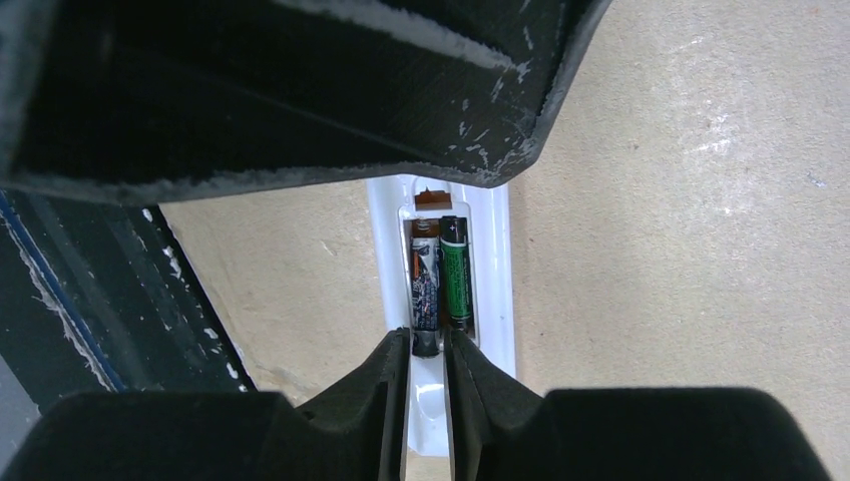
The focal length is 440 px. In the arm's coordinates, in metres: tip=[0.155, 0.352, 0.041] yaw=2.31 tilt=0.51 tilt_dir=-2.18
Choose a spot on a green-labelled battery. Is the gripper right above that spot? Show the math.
Green-labelled battery: at (455, 268)
Going straight down, the gripper lands at: (429, 316)
Gap right in the image ~ 0.009 m
Gap up in the image ~ 0.017 m
Image right, in the arm's axes = (cos(yaw), sin(yaw)) = (cos(2.31), sin(2.31)) = (-0.674, 0.739)
Image up, in the arm's axes = (-sin(yaw), cos(yaw)) = (-0.739, -0.674)
Move = gap right * image right + gap up * image up = 0.009 * (-0.674, 0.739) + 0.017 * (-0.739, -0.674) = (-0.019, -0.005) m
Goal = tip + move = (0.155, 0.352) + (-0.019, -0.005) = (0.136, 0.347) m
Distance to move = sqrt((-0.019)**2 + (-0.005)**2) = 0.01965 m
Lined up (within 0.02 m)? 0.01965 < 0.02, so yes
